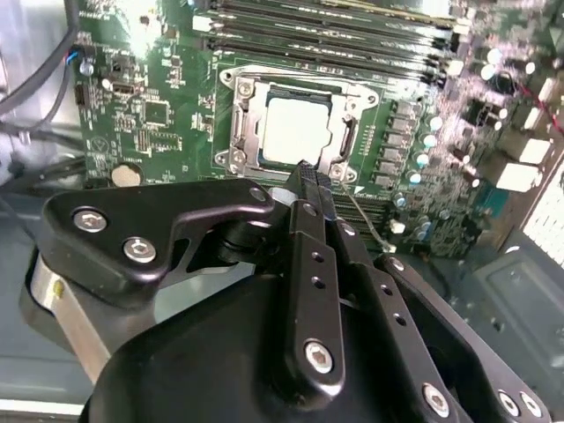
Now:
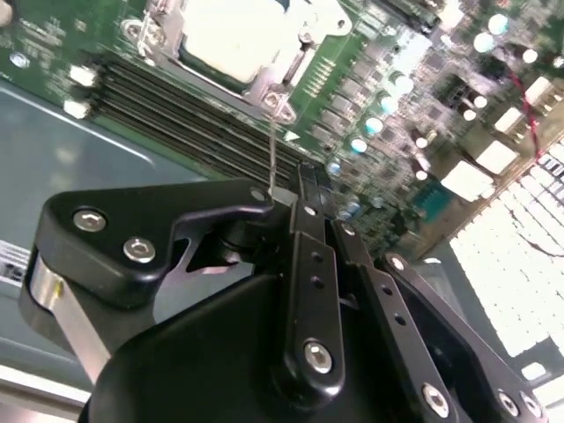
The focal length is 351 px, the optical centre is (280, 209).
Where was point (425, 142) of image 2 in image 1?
[468, 157]
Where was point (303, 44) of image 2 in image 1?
[347, 123]
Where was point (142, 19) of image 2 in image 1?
[228, 150]
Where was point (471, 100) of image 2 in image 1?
[495, 113]
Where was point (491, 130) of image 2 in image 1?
[520, 129]
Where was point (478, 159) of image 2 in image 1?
[519, 158]
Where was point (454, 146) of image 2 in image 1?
[493, 150]
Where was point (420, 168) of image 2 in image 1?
[472, 177]
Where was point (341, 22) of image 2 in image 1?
[370, 97]
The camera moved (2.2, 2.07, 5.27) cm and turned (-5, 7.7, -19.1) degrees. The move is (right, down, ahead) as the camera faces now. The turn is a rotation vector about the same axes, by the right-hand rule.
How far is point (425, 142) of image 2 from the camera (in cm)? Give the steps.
Match in image 1: (468, 157)
Lens distortion: small
With the camera's turn undone = (468, 157) rotated by (5, -7.7, 19.1) degrees = (424, 184)
Shift in y = 184 - 142 = 42 px
Pixels from centre = 184 - 209 = -25 px
Depth = (focal length * move down - pixels from centre * move ahead) / shift = (351 * 2.07 - (-25) * 5.27) / 42 = (726.57 - (-131.75)) / 42 = 858.32 / 42 = 20.4 cm
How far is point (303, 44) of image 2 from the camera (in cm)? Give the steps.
Match in image 1: (347, 123)
Lens distortion: small
With the camera's turn undone = (347, 123) rotated by (5, -7.7, 19.1) degrees = (330, 112)
Shift in y = 112 - 44 = 68 px
Pixels from centre = 112 - 209 = -97 px
Depth = (focal length * move down - pixels from centre * move ahead) / shift = (351 * 2.07 - (-97) * 5.27) / 68 = (726.57 - (-511.19)) / 68 = 1237.76 / 68 = 18.2 cm
